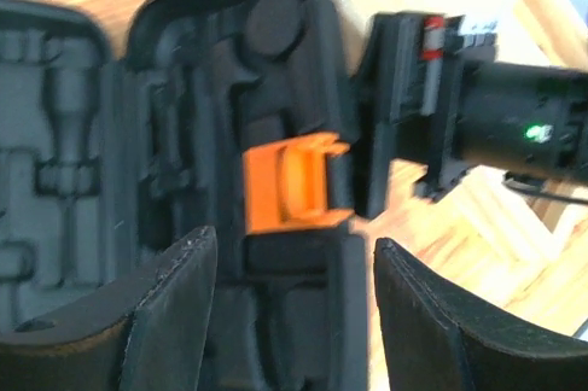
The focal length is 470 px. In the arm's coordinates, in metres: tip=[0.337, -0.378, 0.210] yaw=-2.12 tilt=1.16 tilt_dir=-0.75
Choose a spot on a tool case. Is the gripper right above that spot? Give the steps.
Tool case: pixel (265, 48)
Spot straight below the gripper: (182, 269)
Error right in the image ≈ 0.010 m
Error up in the image ≈ 0.104 m
Image right, in the arm's axes = (cos(yaw), sin(yaw)) = (cos(-2.12), sin(-2.12)) = (-0.522, -0.853)
Image up, in the arm's axes = (-sin(yaw), cos(yaw)) = (0.853, -0.522)
Move = error right * image right + error up * image up = 0.010 * (-0.522, -0.853) + 0.104 * (0.853, -0.522) = (0.083, -0.063) m
Goal = tip + move = (0.337, -0.378) + (0.083, -0.063) = (0.420, -0.441) m
Length of the move = sqrt(0.083^2 + (-0.063)^2) = 0.104 m
Lined up (within 0.02 m)? 0.104 >= 0.02, so no
